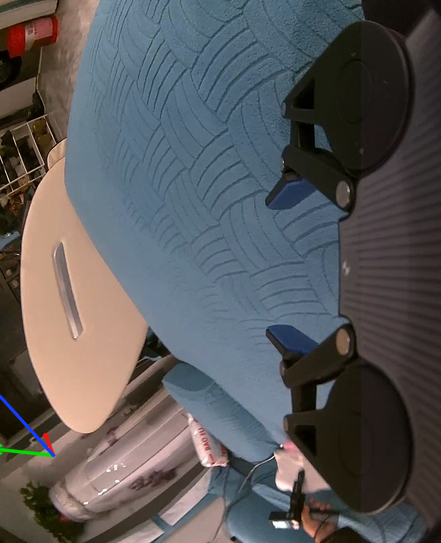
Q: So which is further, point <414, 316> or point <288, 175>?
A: Point <288, 175>
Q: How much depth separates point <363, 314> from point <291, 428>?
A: 1.1 inches
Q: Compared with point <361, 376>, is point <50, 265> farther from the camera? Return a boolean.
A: True
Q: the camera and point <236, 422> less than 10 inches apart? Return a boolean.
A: False
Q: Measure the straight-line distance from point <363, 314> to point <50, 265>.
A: 40.6 inches
